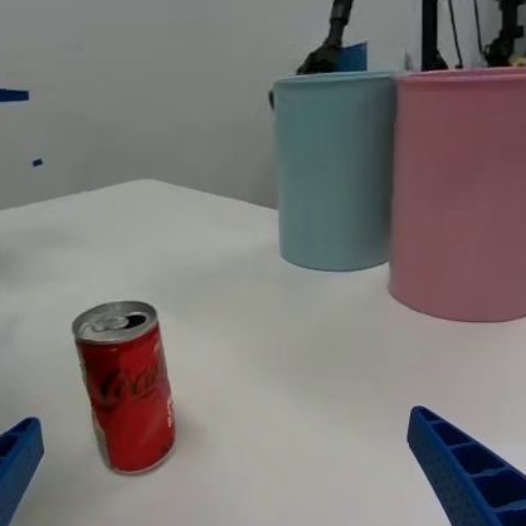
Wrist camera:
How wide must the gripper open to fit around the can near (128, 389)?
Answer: 50 millimeters
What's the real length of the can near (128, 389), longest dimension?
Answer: 112 millimeters
